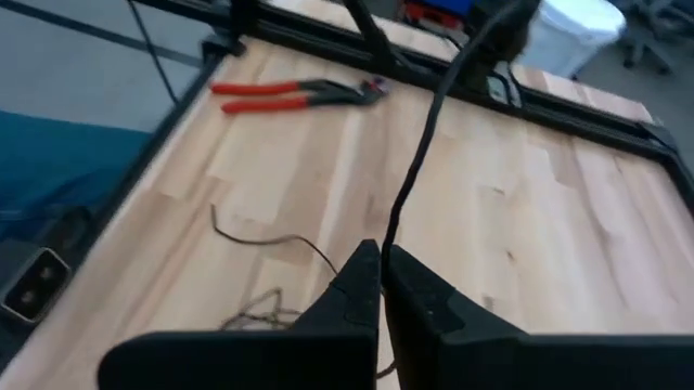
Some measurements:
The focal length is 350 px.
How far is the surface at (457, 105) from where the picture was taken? roughly 21.6 inches
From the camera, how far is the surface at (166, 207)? roughly 13.1 inches
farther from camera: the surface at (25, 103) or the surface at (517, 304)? the surface at (25, 103)
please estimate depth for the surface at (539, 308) roughly 14.3 inches
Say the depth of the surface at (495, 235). roughly 16.1 inches
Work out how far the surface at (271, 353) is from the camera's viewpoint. roughly 1.4 inches
